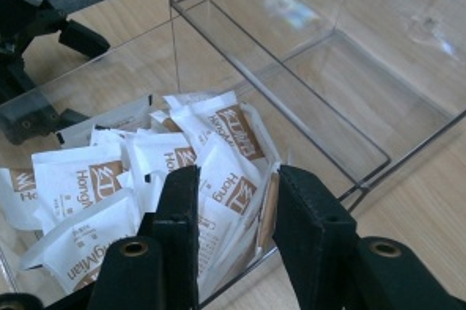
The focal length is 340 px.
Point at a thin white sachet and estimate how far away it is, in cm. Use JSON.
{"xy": [71, 249], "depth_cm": 16.7}
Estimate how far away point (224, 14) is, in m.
0.20
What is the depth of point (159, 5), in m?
0.37
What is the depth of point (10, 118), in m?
0.19
